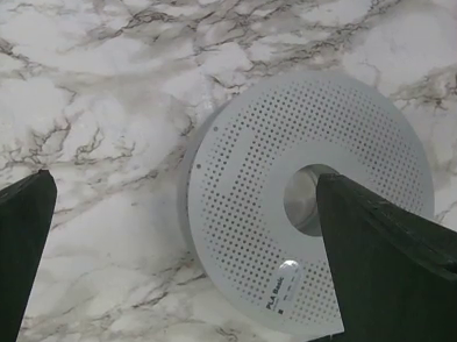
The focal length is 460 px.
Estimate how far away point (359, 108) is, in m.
0.36
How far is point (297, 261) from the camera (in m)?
0.34
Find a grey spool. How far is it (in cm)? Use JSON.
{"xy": [255, 161], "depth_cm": 33.8}
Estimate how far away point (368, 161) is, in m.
0.36
